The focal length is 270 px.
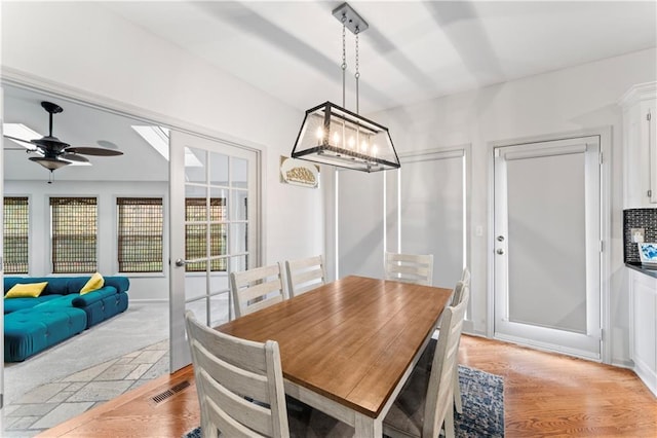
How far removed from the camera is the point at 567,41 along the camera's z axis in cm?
222

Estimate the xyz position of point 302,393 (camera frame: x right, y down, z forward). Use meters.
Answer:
(-0.09, 0.59, 0.93)

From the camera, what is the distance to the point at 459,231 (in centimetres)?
315

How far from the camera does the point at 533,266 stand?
2.80 meters

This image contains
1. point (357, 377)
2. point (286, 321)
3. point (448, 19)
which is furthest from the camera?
point (448, 19)

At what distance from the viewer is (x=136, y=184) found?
17.0ft

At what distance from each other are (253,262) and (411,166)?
2.24 m

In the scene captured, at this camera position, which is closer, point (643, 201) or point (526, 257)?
point (643, 201)

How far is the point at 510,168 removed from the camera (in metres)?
2.90

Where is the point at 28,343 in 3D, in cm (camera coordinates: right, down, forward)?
(-304, 126, 276)

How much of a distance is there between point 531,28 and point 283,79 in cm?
215

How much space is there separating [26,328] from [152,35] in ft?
10.4

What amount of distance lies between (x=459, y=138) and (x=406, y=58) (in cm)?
118

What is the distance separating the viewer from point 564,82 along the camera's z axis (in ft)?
8.57

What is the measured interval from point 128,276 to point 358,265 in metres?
4.37

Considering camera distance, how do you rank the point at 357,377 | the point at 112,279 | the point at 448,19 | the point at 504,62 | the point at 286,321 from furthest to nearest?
the point at 112,279, the point at 504,62, the point at 448,19, the point at 286,321, the point at 357,377

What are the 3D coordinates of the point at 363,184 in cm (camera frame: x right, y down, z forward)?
(49, -48, 381)

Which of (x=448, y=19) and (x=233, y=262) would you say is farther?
(x=233, y=262)

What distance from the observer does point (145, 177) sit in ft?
16.4

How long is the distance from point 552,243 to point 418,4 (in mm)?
2501

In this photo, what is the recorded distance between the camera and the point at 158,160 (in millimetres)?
4617

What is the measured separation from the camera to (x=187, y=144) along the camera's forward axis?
2387 mm
